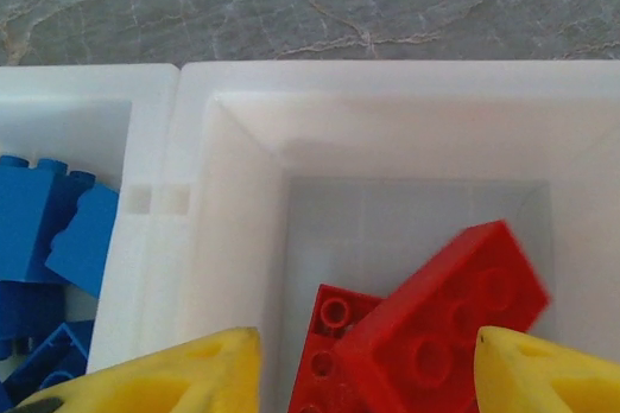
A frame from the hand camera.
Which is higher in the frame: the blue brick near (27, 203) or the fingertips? the blue brick near (27, 203)
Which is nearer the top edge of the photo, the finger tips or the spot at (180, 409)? the finger tips
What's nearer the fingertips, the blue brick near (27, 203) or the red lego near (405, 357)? the red lego
